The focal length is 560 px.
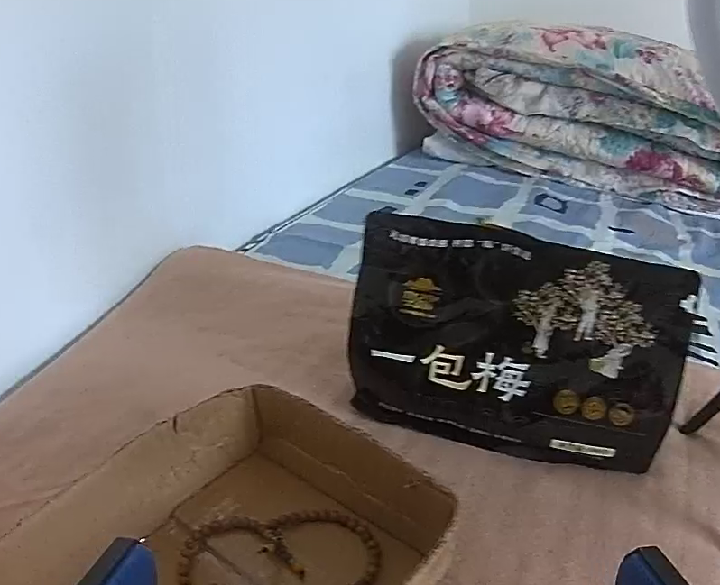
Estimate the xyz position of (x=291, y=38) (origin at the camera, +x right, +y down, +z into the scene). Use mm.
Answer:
(-98, -368, 735)

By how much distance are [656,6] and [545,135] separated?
2.100 ft

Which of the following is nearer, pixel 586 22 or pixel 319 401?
pixel 319 401

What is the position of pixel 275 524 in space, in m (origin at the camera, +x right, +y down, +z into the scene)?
(-0.052, 0.137, 0.308)

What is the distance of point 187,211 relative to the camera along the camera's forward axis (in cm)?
63.8

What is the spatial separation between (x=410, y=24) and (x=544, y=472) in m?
0.999

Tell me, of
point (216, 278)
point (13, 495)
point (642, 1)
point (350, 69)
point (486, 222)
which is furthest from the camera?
point (642, 1)

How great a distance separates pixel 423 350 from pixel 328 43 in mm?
633

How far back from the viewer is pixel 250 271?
60.2cm

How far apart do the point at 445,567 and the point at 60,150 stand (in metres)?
0.472

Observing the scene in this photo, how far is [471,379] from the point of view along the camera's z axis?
37.6 centimetres

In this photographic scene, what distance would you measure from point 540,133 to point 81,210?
832mm

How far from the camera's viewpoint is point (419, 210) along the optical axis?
86.0 centimetres

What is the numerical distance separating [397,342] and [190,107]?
398 mm

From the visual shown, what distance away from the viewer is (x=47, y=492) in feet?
1.084

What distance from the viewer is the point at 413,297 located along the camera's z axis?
15.03 inches

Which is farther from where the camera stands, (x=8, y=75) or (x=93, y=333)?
(x=93, y=333)

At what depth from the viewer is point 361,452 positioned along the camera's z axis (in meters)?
0.306

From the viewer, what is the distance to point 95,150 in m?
0.493

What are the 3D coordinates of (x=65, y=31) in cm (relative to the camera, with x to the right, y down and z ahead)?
(-26.7, -25.0, 41.8)

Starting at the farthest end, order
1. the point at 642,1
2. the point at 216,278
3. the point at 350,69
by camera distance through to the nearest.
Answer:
the point at 642,1 → the point at 350,69 → the point at 216,278

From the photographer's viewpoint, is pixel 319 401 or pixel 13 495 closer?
pixel 13 495

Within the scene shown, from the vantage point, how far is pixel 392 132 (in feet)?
3.697
